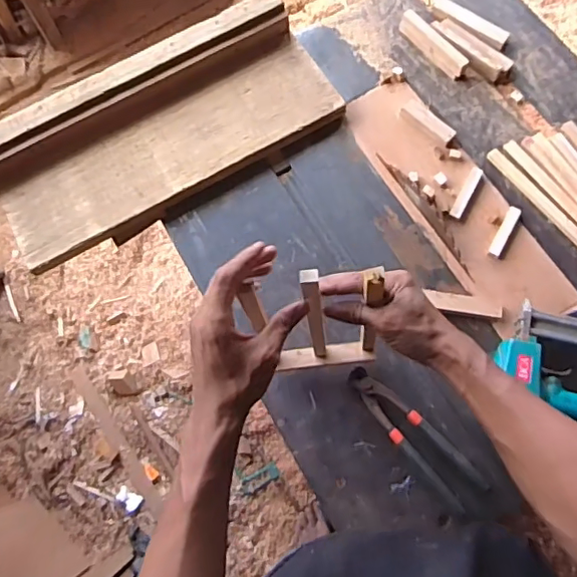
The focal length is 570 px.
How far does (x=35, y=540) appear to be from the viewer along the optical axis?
1333 millimetres

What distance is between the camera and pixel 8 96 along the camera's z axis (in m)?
1.893

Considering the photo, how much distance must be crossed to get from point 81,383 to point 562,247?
3.991 feet

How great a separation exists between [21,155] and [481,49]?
0.756 metres

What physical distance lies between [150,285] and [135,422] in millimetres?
377

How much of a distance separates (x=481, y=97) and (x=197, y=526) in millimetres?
789

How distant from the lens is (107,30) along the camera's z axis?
2.022 metres

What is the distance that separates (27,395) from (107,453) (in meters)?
0.279

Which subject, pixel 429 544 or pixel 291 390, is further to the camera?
pixel 291 390

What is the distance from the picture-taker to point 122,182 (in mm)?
865

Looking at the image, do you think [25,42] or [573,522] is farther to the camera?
[25,42]

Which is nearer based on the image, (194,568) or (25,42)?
(194,568)

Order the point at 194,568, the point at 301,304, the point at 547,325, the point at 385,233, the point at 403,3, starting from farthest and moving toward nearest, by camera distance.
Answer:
the point at 403,3 > the point at 385,233 > the point at 547,325 > the point at 301,304 > the point at 194,568

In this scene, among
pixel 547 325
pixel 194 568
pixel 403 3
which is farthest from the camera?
pixel 403 3

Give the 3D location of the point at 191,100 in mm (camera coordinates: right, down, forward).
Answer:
(-156, -301, 911)

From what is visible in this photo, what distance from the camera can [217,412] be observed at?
1.477 feet

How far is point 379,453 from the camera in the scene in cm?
74.1

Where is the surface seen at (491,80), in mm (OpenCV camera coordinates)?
(329, -337, 915)

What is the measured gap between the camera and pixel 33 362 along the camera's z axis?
62.45 inches

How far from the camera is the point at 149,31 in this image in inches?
82.78

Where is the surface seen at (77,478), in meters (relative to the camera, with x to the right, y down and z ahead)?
(-0.541, 0.487, 1.457)

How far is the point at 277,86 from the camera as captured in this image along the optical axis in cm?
91.5

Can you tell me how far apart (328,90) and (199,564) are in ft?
2.348
